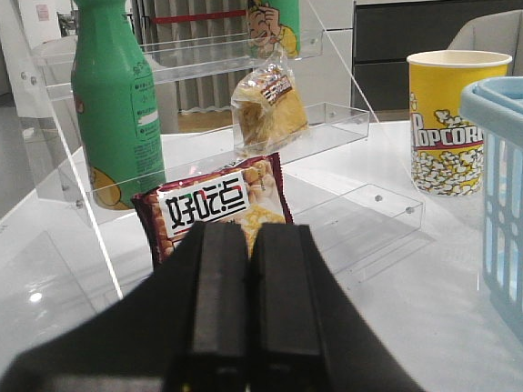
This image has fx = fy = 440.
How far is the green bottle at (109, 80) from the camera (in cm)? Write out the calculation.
Actual size ≈ 6.4 cm
Endpoints: (71, 86), (153, 75)
Apparent size = √((153 - 71)² + (86 - 75)²) = 83 px
Distance from the camera = focal length × actual size / apparent size = 440 × 6.4 / 83 = 33.9 cm
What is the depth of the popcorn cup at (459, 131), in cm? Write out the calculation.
Actual size ≈ 19.3 cm
Endpoints: (459, 50), (459, 195)
Apparent size = 195 - 50 = 145 px
Distance from the camera = focal length × actual size / apparent size = 440 × 19.3 / 145 = 58.6 cm
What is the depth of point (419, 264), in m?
0.454
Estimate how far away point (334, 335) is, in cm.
7.5
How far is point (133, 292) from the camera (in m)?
0.082
